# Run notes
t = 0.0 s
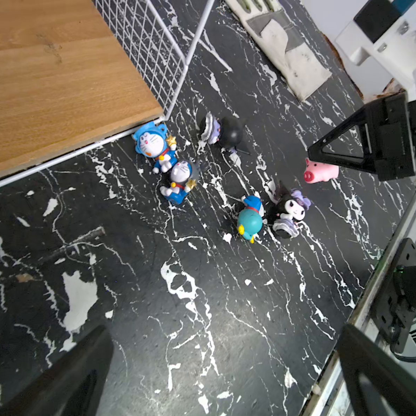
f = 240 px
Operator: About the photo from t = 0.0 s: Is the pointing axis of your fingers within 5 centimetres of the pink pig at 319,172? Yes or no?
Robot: no
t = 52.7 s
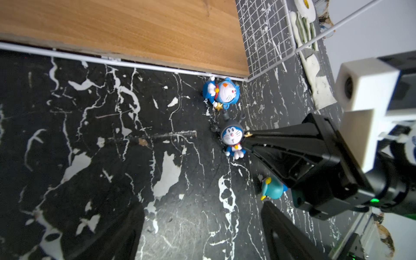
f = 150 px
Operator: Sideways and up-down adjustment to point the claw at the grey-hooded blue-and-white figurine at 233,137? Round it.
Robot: 3 centimetres right and 0 centimetres up
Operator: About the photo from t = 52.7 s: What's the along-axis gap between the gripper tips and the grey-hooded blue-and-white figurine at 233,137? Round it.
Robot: 8 centimetres
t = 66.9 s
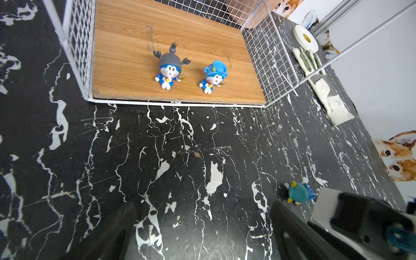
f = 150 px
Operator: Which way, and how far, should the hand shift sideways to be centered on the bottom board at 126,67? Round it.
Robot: 10 centimetres left
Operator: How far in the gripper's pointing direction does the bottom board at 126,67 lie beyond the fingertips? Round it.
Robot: 14 centimetres
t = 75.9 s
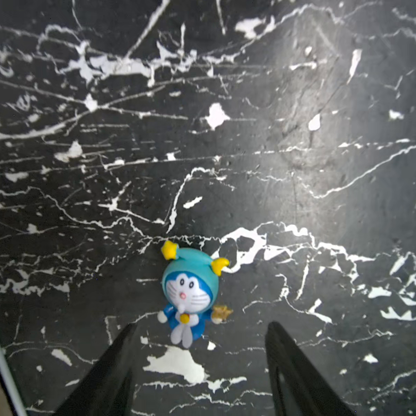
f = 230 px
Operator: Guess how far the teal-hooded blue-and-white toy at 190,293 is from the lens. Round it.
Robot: 11 centimetres
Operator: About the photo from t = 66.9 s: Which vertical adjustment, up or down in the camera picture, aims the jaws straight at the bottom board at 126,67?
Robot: up
